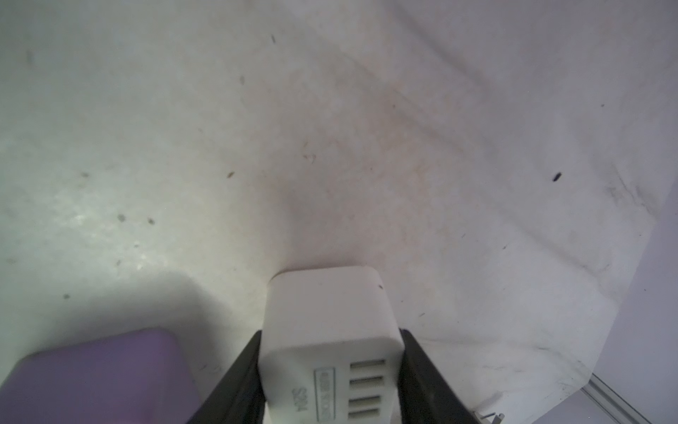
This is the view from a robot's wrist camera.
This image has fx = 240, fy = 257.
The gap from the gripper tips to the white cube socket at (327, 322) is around 2.3 centimeters.
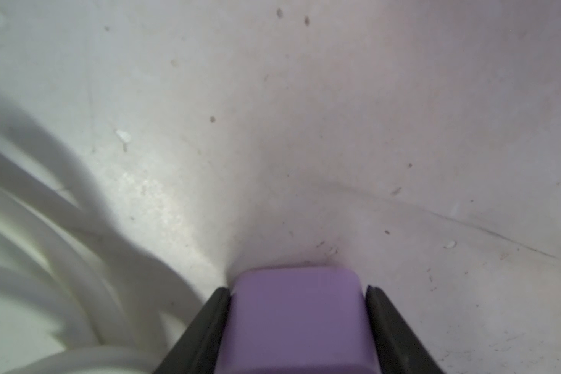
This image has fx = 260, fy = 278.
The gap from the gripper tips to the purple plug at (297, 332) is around 1.9 centimeters.
